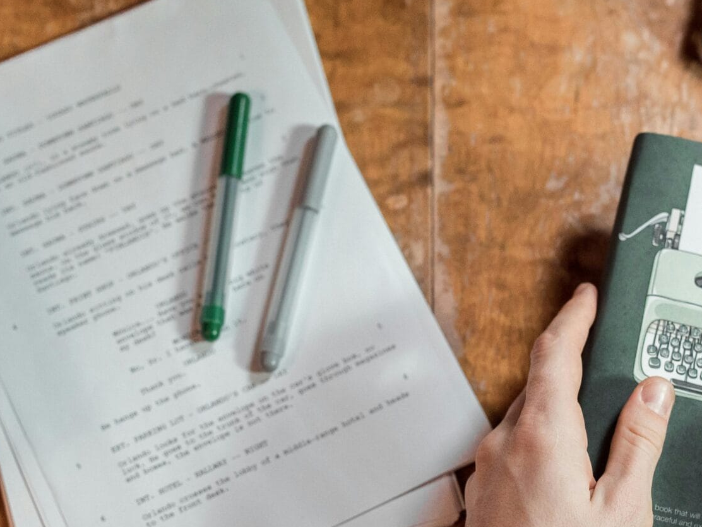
[request] Can you estimate how wide the green pen seen at [223, 218] actually is? Measure in m.
[reply] roughly 0.009 m
[request] From the camera, how far is the grey pen seen at [297, 252]? Measure in m.
[reply] I'd say 0.767 m.
[request] What is the longest measurement of the green pen seen at [223, 218]? Measure in m.
[reply] 0.132 m.
[request] What's the biggest dimension of the grey pen seen at [297, 252]? Measure in m.
[reply] Best guess, 0.133 m.
